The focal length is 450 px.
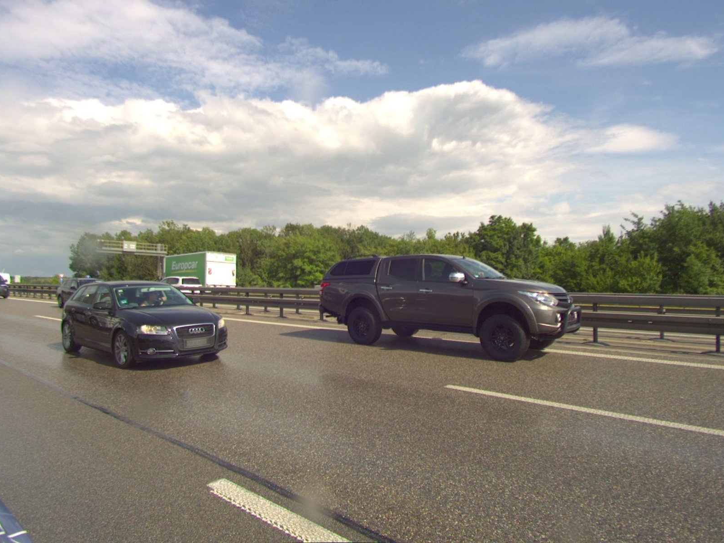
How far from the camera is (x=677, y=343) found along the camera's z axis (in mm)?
9930

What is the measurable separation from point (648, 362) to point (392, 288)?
4376 mm

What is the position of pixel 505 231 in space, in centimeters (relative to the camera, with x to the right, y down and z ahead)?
(1962, -526, 6296)

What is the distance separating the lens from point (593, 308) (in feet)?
38.2

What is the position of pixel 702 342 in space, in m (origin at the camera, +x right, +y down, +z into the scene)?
(7.16, 1.46, 9.93)

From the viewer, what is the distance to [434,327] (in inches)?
330

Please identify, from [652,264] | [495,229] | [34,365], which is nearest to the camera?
[34,365]

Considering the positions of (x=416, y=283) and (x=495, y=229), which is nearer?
(x=416, y=283)

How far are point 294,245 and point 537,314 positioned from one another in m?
56.6

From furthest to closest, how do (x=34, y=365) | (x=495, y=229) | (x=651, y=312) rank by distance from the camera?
1. (x=495, y=229)
2. (x=651, y=312)
3. (x=34, y=365)

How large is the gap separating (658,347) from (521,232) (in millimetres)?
55204

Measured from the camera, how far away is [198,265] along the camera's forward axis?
32597 mm

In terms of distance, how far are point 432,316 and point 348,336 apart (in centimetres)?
210

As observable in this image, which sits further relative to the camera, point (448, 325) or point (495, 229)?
point (495, 229)

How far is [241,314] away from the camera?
18.2 meters

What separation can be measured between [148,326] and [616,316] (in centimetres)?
878

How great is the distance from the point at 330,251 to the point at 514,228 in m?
25.2

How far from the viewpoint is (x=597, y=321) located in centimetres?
945

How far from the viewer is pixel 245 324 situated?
13.7 meters

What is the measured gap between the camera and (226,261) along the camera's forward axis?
30.7m

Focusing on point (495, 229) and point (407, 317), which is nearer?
point (407, 317)

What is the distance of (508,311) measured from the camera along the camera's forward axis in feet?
25.0

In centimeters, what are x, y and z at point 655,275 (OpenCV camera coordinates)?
(2681, 33, 4273)
